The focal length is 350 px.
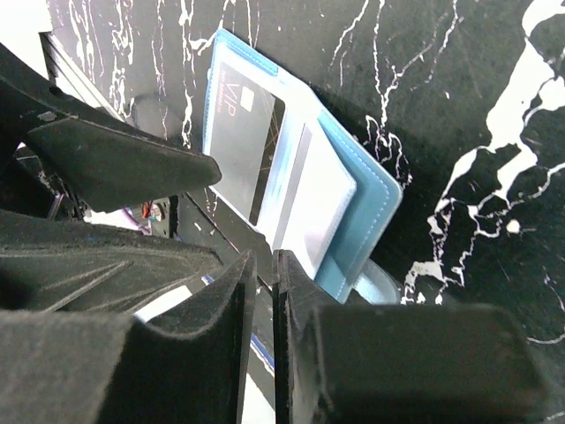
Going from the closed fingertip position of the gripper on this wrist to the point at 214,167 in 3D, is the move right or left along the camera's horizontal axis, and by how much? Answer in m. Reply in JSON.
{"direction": "left", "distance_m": 0.028}

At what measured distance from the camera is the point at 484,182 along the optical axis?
0.121 meters

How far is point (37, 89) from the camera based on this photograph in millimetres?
146

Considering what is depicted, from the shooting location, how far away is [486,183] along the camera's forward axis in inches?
4.76

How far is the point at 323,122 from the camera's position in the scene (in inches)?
5.85

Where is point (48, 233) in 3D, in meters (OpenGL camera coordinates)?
(-0.078, -0.006, -0.114)

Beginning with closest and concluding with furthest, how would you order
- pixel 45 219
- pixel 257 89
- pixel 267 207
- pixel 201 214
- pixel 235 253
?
pixel 45 219 → pixel 257 89 → pixel 267 207 → pixel 235 253 → pixel 201 214

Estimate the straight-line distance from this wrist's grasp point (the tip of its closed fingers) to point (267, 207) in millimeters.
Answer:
59

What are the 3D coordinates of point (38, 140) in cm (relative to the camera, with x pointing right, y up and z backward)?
(-11.0, 3.3, -15.4)

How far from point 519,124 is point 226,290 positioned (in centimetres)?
10.3

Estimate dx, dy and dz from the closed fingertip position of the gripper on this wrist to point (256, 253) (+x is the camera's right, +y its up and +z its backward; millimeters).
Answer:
(-11, -11, -106)

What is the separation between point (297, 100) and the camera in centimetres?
16.4

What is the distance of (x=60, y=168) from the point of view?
0.544ft

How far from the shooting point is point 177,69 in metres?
0.257

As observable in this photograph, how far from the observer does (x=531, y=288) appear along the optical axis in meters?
0.120

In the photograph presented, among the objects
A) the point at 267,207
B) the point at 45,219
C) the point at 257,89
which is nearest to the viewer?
the point at 45,219

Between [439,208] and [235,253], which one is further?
[235,253]

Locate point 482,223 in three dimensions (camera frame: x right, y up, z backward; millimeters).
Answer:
(73, -3, -126)

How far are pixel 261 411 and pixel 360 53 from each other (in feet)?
1.089

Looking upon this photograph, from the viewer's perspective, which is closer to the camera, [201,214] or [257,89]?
[257,89]

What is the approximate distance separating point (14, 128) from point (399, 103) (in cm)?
16.3

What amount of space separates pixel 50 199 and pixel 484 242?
203 millimetres

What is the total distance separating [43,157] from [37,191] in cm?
2.2

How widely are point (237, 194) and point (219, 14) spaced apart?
0.107 m

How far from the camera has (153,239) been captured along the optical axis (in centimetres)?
13.2

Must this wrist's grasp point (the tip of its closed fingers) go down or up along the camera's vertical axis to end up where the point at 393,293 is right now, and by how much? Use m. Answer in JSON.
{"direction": "down", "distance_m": 0.021}

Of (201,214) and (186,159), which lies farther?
(201,214)
